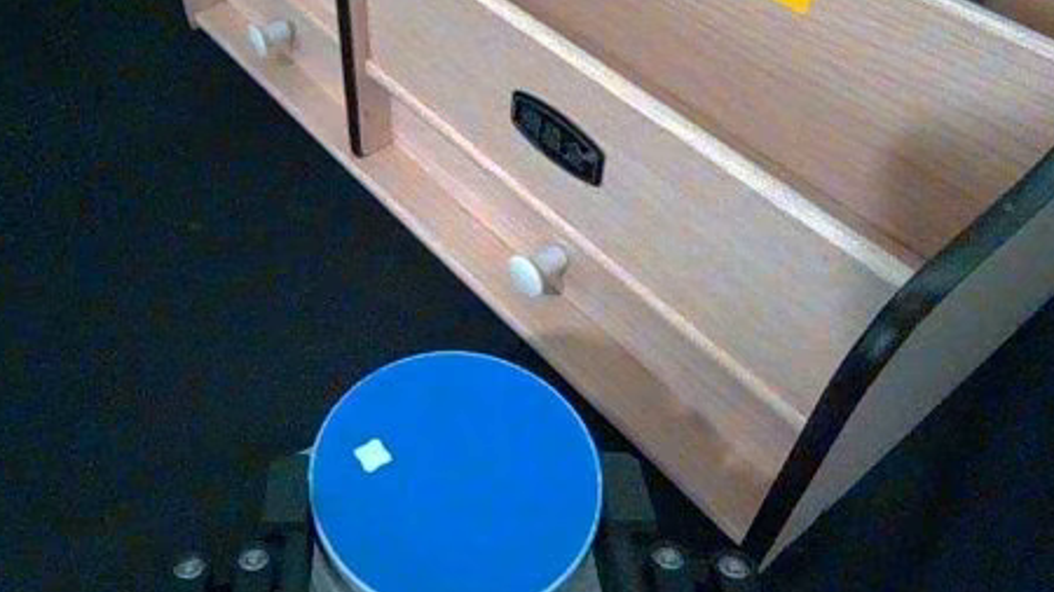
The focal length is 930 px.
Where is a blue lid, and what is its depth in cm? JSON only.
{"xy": [455, 480], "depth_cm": 14.6}
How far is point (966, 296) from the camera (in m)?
0.16
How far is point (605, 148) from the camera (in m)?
0.20
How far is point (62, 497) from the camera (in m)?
0.23
